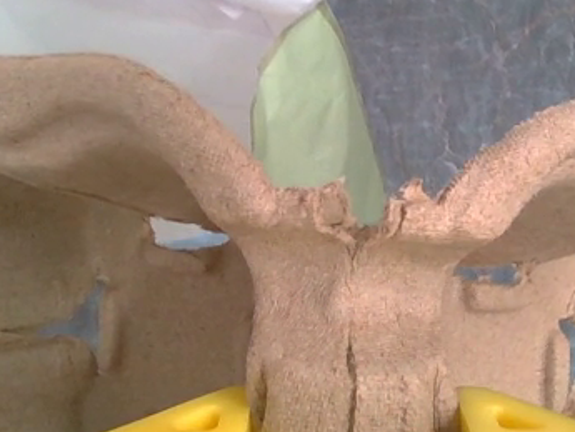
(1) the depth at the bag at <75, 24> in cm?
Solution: 28.4 cm.
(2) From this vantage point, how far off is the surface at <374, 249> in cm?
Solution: 7.9 cm.
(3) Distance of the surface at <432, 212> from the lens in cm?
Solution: 7.7 cm.
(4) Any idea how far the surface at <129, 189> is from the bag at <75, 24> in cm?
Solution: 19.9 cm.
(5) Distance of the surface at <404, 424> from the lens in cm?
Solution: 7.8 cm.
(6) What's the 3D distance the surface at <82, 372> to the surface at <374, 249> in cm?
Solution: 8.3 cm.
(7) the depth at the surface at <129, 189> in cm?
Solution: 11.3 cm.
